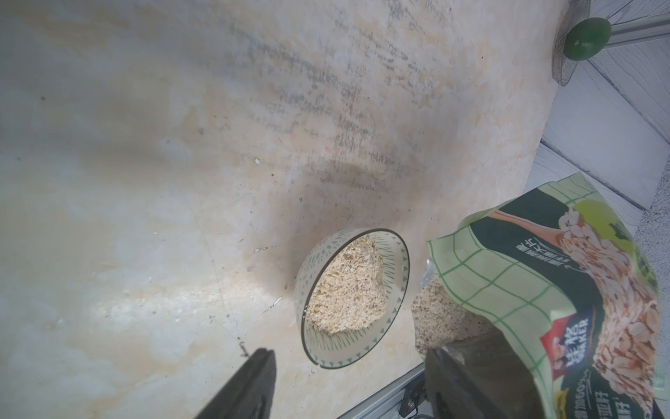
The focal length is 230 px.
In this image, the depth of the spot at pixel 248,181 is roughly 17 cm.
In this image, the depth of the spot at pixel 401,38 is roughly 22 cm.
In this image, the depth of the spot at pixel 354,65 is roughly 20 cm.
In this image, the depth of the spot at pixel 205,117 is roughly 14 cm.
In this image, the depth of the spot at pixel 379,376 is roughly 37 cm.
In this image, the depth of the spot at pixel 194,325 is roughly 17 cm.
